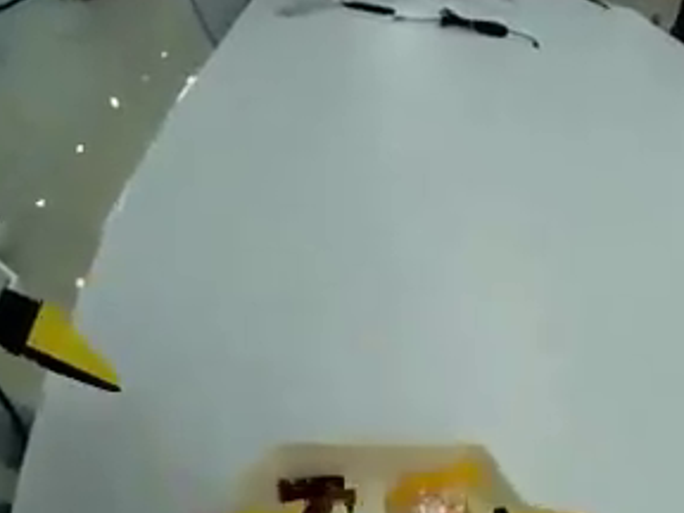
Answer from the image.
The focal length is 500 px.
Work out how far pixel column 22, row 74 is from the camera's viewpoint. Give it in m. 3.423 m.
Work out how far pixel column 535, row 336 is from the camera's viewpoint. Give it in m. 0.366 m.
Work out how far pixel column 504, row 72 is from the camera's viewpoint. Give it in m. 0.761 m.
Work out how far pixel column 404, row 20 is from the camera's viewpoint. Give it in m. 0.954 m.
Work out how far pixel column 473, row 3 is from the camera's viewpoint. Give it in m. 1.084 m.
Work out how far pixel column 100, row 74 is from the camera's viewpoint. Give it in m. 3.246 m.
